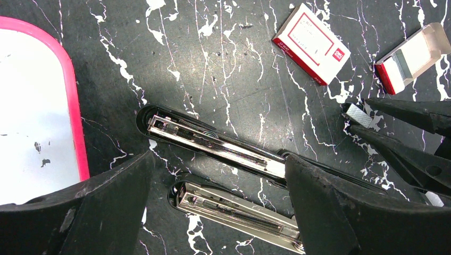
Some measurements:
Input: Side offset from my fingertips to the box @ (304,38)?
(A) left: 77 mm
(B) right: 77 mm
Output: (B)
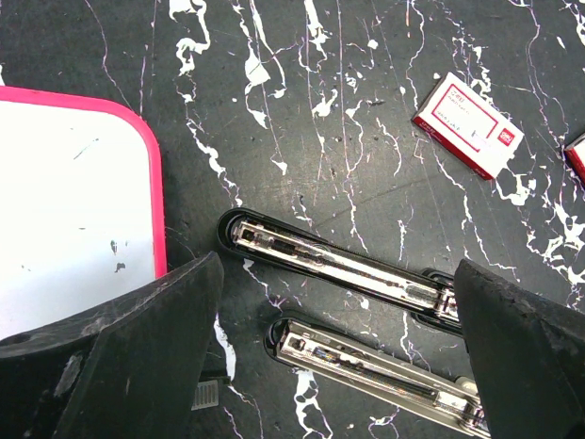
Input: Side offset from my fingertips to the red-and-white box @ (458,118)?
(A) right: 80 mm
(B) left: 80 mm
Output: (A)
